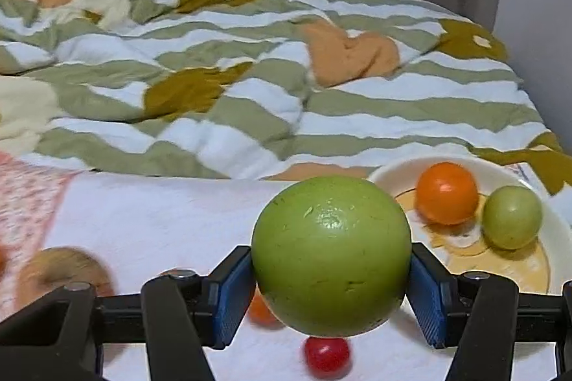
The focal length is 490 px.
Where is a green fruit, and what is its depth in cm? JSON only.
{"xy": [330, 240], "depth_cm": 12.5}
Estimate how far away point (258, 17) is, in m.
1.100
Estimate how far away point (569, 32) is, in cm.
105.6
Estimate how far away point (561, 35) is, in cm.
108.8
